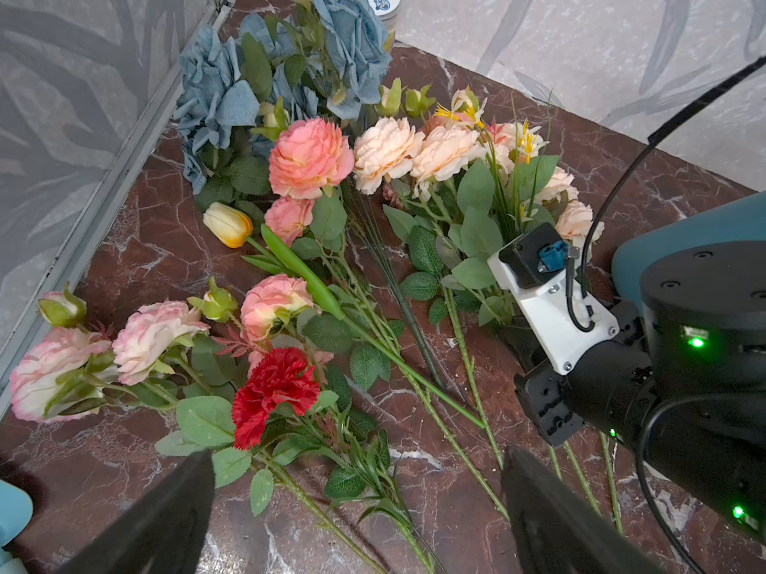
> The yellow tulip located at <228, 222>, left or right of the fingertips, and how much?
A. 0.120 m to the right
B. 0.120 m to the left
B. 0.120 m to the left
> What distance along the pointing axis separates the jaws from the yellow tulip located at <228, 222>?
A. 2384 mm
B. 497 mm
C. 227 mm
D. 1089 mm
C. 227 mm
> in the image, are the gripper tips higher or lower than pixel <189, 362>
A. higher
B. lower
B. lower
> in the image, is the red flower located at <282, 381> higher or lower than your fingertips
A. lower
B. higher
B. higher
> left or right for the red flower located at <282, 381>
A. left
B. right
A. left
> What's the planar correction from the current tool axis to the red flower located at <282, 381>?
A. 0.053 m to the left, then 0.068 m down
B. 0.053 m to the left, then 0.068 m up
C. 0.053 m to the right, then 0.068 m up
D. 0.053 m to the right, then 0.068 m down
A. 0.053 m to the left, then 0.068 m down
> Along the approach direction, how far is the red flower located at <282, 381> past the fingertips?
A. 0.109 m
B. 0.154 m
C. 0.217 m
A. 0.109 m
